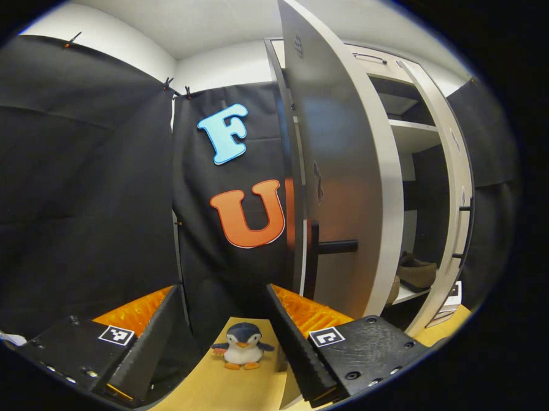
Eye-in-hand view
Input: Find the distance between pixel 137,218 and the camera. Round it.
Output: Pixel 137,218 has a depth from the camera of 64 centimetres.
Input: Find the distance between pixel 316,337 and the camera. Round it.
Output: Pixel 316,337 has a depth from the camera of 7 centimetres.
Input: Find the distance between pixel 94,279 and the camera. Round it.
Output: Pixel 94,279 has a depth from the camera of 42 centimetres.
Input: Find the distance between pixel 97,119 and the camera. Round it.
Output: Pixel 97,119 has a depth from the camera of 42 centimetres.
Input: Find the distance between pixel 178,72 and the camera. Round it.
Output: Pixel 178,72 has a depth from the camera of 118 centimetres.
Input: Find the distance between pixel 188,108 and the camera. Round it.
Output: Pixel 188,108 has a depth from the camera of 89 centimetres.
